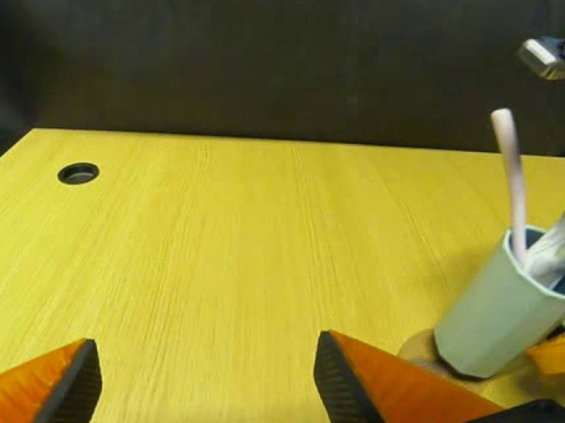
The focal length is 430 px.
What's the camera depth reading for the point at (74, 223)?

42.9 cm.

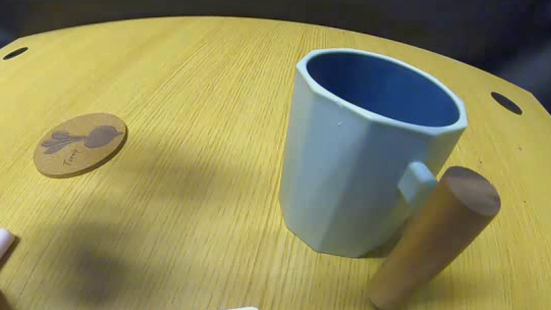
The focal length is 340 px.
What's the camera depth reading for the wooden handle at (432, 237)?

10.6 cm.

